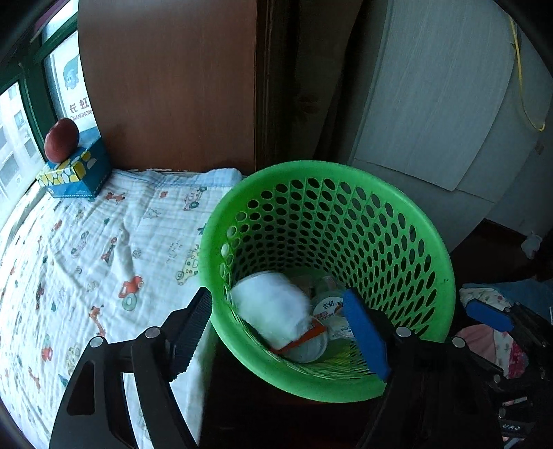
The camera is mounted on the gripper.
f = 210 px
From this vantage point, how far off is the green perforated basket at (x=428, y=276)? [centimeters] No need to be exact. 20 centimetres
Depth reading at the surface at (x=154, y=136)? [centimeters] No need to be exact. 27 centimetres
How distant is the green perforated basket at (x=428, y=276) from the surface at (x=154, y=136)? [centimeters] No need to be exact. 43 centimetres
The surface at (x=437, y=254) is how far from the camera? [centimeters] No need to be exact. 20 centimetres
